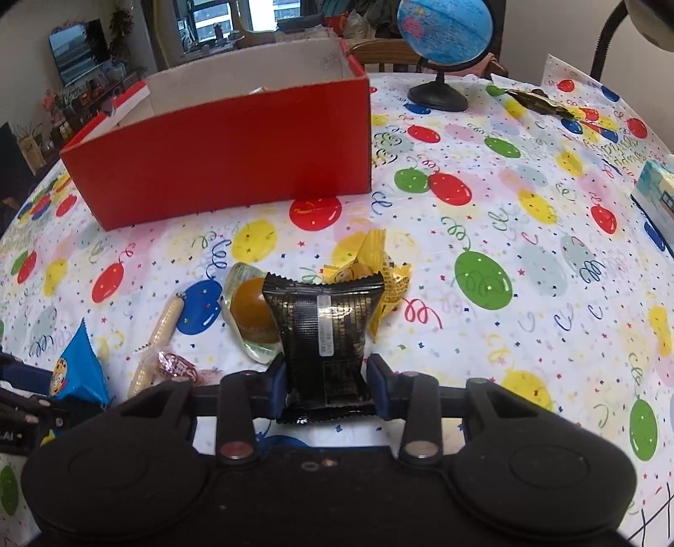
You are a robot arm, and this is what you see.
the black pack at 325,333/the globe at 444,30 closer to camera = black pack
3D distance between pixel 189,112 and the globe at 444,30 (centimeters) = 33
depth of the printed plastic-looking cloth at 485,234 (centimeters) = 23
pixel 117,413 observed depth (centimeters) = 6
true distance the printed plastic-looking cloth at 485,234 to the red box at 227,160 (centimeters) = 21
